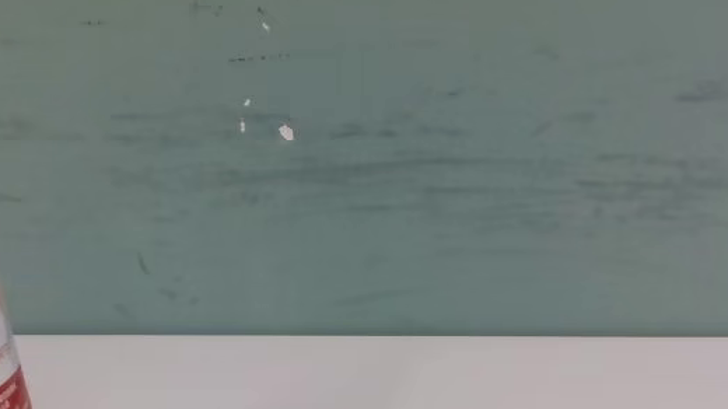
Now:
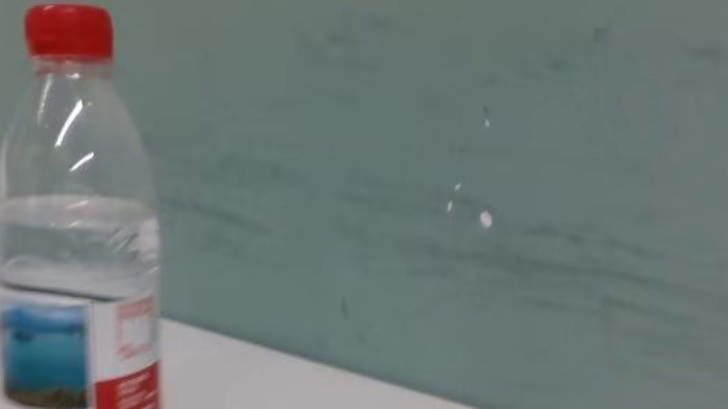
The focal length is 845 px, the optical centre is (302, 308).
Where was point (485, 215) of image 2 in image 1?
[284, 128]
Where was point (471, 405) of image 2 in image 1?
[312, 333]
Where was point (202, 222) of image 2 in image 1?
out of view
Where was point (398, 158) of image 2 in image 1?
[171, 85]
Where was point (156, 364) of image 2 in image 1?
[19, 370]
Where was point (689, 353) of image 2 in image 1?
[520, 221]
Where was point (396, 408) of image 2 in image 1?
[241, 357]
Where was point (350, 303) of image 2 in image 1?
[151, 260]
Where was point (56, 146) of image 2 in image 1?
out of view
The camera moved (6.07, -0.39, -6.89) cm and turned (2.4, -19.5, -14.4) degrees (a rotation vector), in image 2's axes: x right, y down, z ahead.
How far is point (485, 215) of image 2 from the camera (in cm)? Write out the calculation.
In image 1: (284, 128)
Lens distortion: small
Corrected for the turn = (284, 128) rotated by (-2.4, 19.5, 14.4) degrees = (622, 194)
Parallax in x = 622 - 485 = 137 px
Pixels from centre = 622 - 302 = 320 px
Depth = (focal length * move right - pixels from centre * move ahead) / parallax = (845 * 6.07 - 320 * (-6.89)) / 137 = (5129.15 - (-2204.8)) / 137 = 7333.95 / 137 = 53.5 cm
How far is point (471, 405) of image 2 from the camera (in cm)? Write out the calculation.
In image 1: (312, 333)
Lens distortion: small
Corrected for the turn = (312, 333) rotated by (-2.4, 19.5, 14.4) degrees = (598, 411)
Parallax in x = 598 - 471 = 127 px
Pixels from centre = 598 - 302 = 296 px
Depth = (focal length * move right - pixels from centre * move ahead) / parallax = (845 * 6.07 - 296 * (-6.89)) / 127 = (5129.15 - (-2039.44)) / 127 = 7168.59 / 127 = 56.4 cm
